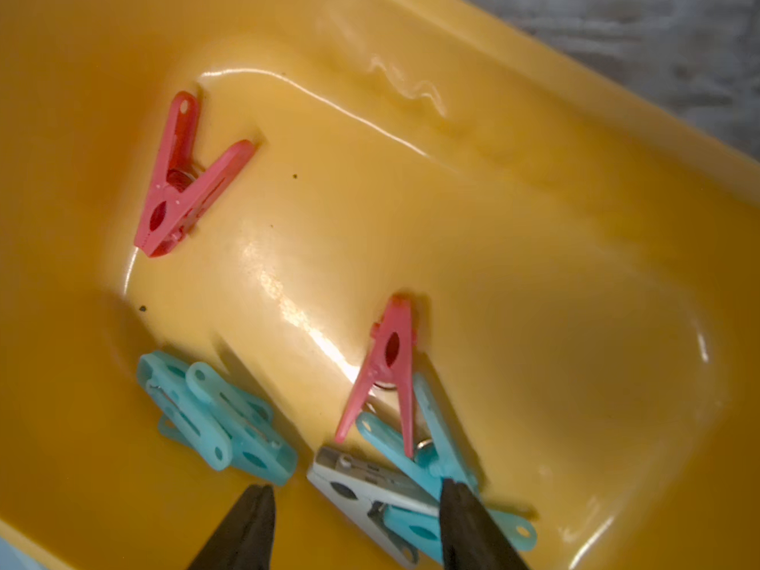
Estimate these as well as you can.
Estimate the distance from the fingertips to the red clothespin seen at column 181, row 194. (in inches) Answer: Approx. 4.4 inches
